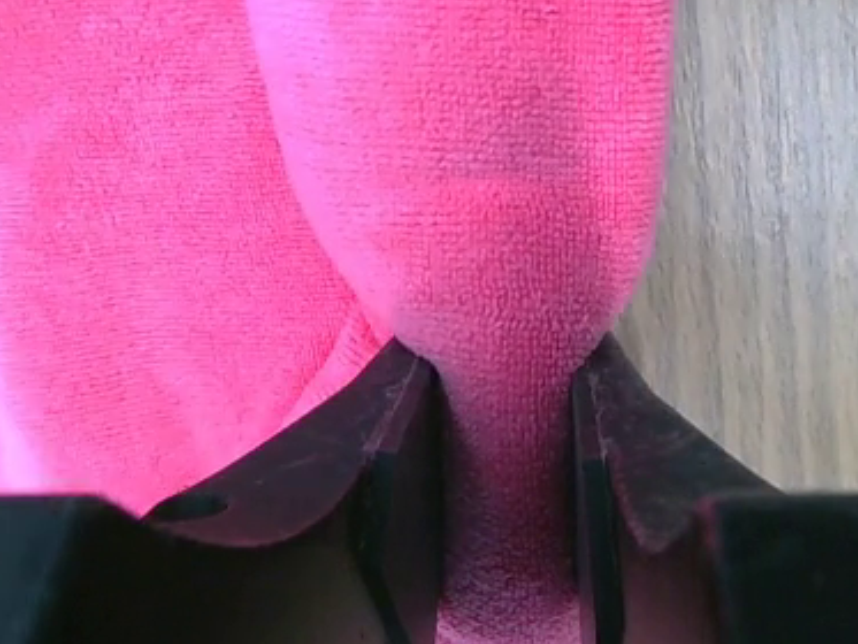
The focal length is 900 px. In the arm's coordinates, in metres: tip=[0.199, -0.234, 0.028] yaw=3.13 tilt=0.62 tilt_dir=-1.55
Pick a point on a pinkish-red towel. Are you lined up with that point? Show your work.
Pinkish-red towel: at (139, 187)
Going straight down, the gripper lands at: (511, 331)
Error right in the image ≈ -0.065 m
Error up in the image ≈ 0.022 m
Image right, in the arm's axes = (cos(yaw), sin(yaw)) = (cos(3.13), sin(3.13)) = (-1.000, 0.012)
Image up, in the arm's axes = (-sin(yaw), cos(yaw)) = (-0.012, -1.000)
Move = error right × image right + error up × image up = -0.065 × (-1.000, 0.012) + 0.022 × (-0.012, -1.000) = (0.065, -0.023) m
Goal = tip + move = (0.199, -0.234) + (0.065, -0.023) = (0.264, -0.257) m
Length of the move = √(0.065² + (-0.023)²) = 0.069 m
Lined up (within 0.02 m)? 0.069 ≥ 0.02, so no
